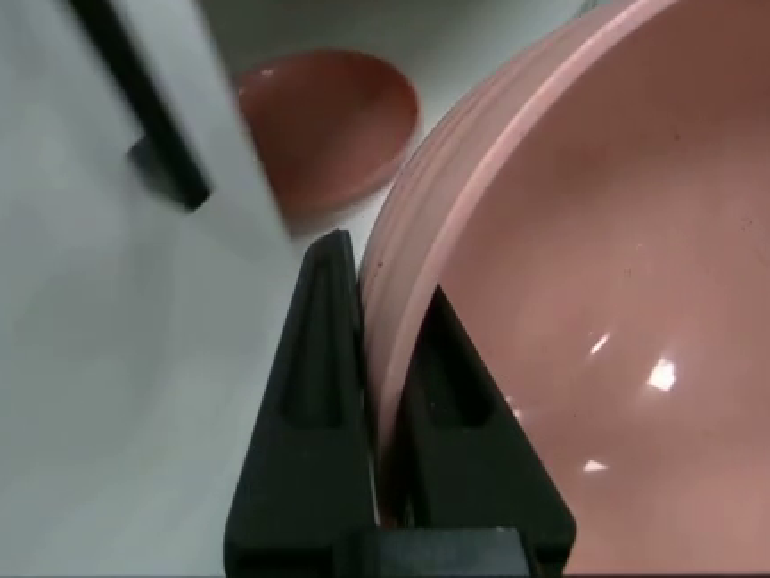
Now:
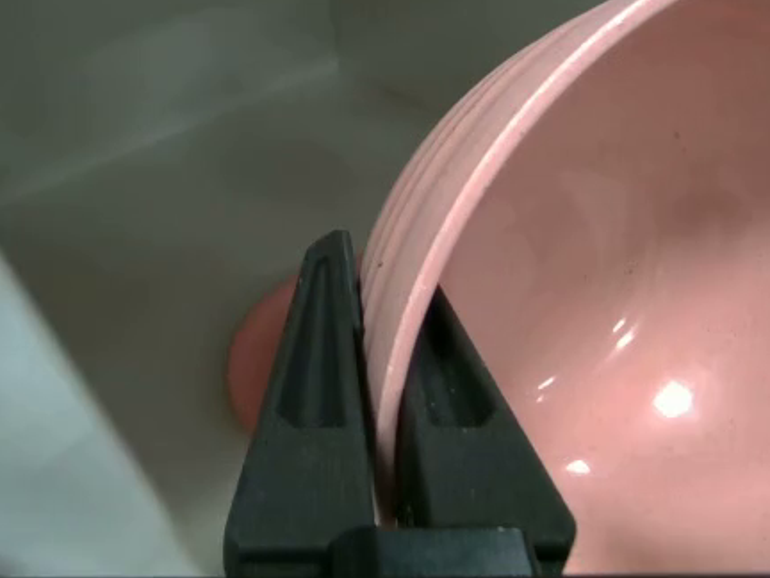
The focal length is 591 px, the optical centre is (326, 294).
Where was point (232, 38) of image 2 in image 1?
out of view
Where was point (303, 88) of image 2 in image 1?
out of view
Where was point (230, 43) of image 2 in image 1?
out of view
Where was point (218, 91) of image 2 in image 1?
out of view
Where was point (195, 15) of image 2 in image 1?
out of view
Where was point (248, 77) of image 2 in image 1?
out of view
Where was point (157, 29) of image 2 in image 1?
out of view
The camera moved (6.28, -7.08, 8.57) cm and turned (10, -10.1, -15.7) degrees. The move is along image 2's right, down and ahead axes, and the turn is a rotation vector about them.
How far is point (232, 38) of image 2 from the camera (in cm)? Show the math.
Same point in image 1: out of view, so can't triangulate
Estimated depth ≈ 58.3 cm
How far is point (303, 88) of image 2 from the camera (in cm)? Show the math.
Same point in image 1: out of view, so can't triangulate
Estimated depth ≈ 65.6 cm
